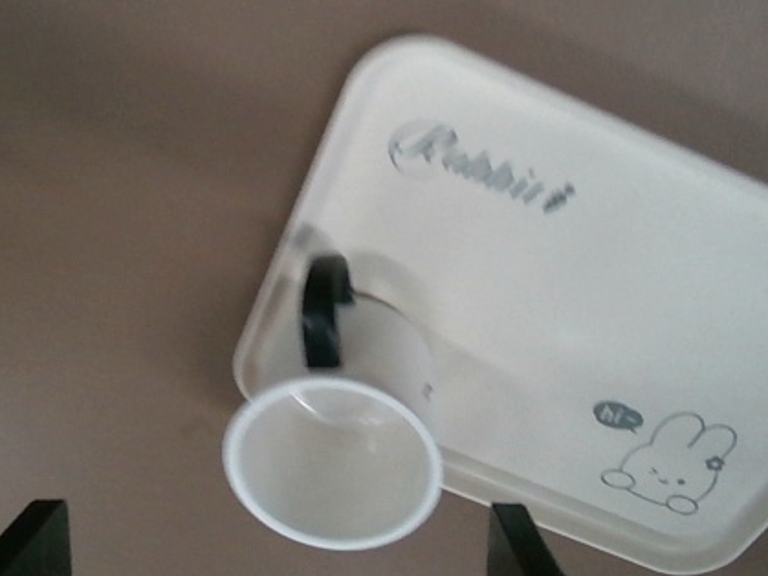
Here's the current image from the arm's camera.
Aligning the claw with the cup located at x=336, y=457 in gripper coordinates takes 0.7 in to the right and 2.1 in down.
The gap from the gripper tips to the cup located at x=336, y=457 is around 8.5 in.
